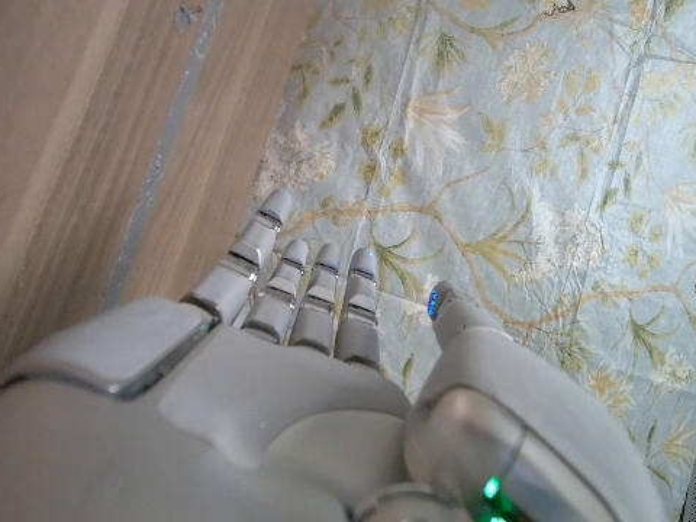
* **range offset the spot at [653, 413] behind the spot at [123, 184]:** 36.3 cm.
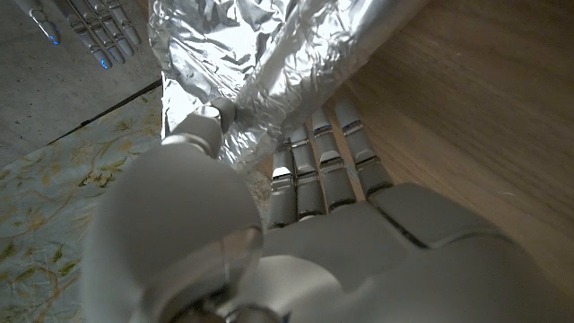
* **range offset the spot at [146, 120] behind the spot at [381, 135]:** 44.5 cm.
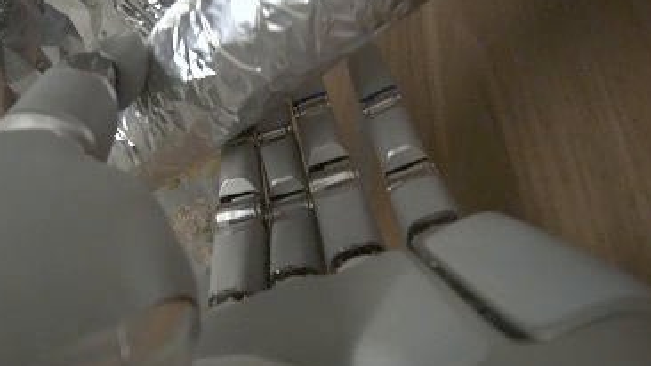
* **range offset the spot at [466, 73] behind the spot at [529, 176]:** 5.3 cm.
